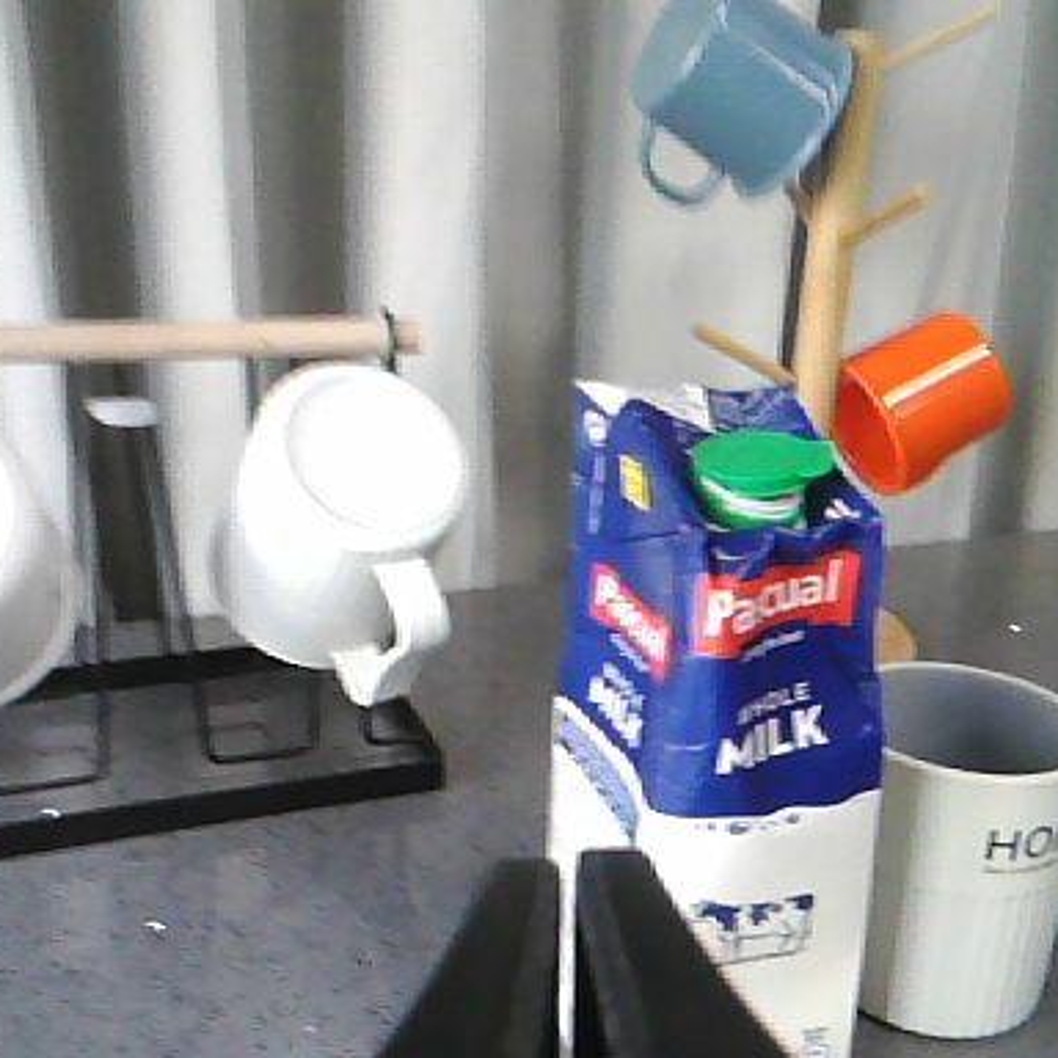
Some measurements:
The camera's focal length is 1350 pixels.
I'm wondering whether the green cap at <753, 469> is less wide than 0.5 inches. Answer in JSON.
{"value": false}
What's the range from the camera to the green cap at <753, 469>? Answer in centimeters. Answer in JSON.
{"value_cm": 32.1}
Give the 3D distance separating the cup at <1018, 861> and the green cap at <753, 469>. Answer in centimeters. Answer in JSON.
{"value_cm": 16.2}
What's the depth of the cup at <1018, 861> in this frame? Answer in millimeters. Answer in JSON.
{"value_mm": 403}
